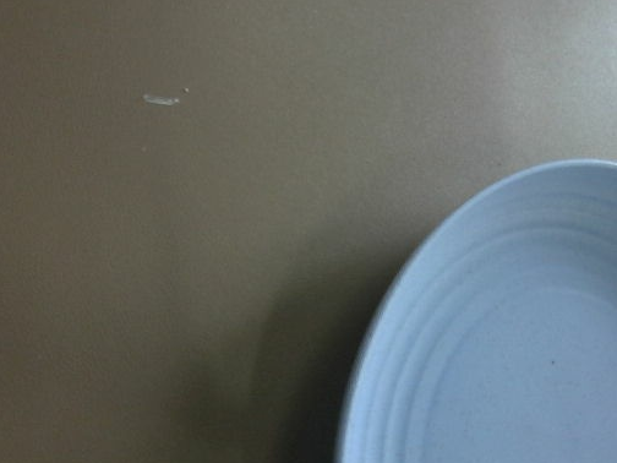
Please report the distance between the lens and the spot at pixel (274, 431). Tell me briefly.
I'd estimate 18.3 cm.

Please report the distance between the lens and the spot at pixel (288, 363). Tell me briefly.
I'd estimate 18.8 cm.

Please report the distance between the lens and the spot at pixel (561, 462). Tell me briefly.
I'd estimate 22.0 cm.

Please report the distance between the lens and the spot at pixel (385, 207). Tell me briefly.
I'd estimate 21.0 cm.

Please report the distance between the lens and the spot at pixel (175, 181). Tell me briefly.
I'd estimate 18.1 cm.

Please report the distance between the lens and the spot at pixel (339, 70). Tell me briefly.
I'd estimate 21.0 cm.

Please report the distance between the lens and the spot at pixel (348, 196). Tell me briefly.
20.5 cm or so.

